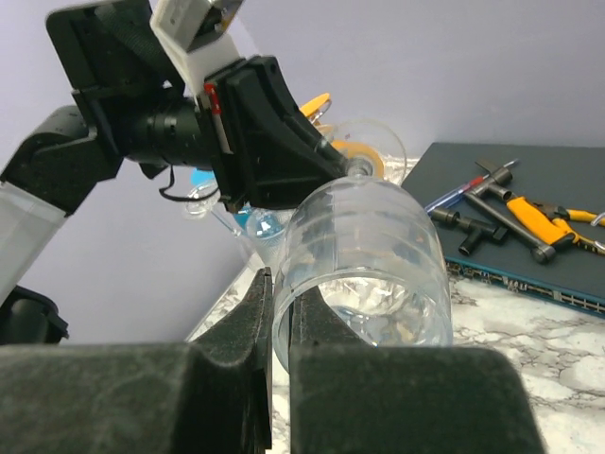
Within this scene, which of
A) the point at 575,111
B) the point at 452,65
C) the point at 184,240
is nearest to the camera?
the point at 575,111

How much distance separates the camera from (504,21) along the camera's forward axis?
0.58 metres

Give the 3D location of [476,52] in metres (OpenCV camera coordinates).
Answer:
(0.299, -0.309, 0.639)

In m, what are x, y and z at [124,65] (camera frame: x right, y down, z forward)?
(-0.126, -0.114, 0.254)

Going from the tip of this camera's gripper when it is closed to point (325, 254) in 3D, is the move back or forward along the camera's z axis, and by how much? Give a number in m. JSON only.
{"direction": "back", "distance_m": 0.022}

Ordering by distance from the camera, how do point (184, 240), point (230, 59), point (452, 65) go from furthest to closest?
point (184, 240), point (452, 65), point (230, 59)

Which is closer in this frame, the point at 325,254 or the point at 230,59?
the point at 325,254

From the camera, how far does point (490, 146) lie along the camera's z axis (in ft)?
2.43

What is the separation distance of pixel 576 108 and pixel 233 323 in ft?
2.40

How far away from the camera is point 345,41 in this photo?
783mm

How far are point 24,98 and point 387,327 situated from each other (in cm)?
76.4

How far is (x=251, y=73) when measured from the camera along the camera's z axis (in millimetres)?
239

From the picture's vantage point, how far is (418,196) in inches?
29.22

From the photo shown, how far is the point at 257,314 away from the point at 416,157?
88.3cm

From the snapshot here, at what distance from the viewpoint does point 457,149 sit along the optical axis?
2.566 ft

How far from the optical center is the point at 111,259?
2.529 feet

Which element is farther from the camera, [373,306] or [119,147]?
[119,147]

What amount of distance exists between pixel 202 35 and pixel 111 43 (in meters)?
0.07

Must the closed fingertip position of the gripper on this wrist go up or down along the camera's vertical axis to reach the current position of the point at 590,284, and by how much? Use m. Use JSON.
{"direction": "down", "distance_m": 0.051}

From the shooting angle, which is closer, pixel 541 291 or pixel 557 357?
pixel 557 357

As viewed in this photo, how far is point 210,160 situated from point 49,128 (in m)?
0.13

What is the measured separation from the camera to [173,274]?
0.87m

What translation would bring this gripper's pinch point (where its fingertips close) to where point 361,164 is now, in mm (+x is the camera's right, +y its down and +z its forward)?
(46, -67, 120)

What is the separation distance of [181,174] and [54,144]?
58.7 cm

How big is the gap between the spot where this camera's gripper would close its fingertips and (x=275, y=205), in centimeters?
14.0

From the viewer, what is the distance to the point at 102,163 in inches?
11.08

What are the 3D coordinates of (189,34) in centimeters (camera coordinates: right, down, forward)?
(-6.7, -11.3, 21.3)
